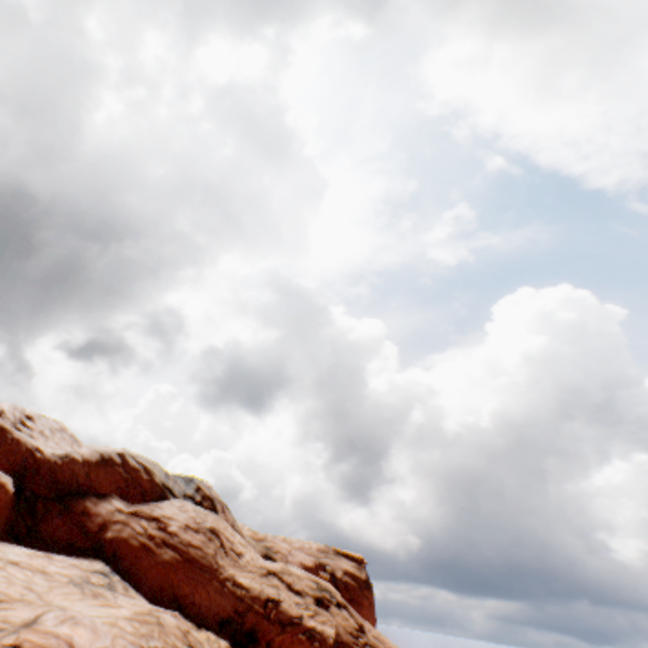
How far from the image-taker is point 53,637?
634 inches

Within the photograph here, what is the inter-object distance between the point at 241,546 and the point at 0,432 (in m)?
14.6

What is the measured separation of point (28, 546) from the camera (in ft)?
80.5

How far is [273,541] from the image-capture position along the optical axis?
40.5 m

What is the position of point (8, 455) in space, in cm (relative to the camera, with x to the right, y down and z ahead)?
(-1566, 652, 2712)

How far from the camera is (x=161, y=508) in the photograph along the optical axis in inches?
1242

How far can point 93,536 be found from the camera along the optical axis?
27.3m

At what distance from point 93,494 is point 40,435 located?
965 cm

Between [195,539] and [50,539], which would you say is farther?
[195,539]

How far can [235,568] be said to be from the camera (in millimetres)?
31101

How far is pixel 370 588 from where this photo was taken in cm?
4396

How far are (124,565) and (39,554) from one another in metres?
4.29

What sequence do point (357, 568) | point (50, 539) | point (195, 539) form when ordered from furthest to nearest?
point (357, 568), point (195, 539), point (50, 539)

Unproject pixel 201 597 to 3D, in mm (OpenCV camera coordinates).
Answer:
(-6041, 12630, 27925)

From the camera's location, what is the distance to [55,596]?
797 inches

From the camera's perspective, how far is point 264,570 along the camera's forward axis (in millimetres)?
32836

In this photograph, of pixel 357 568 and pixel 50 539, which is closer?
pixel 50 539

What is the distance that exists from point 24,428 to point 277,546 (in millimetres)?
18195

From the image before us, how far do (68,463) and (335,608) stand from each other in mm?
16303

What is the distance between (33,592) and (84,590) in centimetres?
207

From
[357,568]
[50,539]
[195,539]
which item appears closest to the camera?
[50,539]

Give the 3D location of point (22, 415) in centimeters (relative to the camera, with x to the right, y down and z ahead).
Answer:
(-2062, 629, 3733)
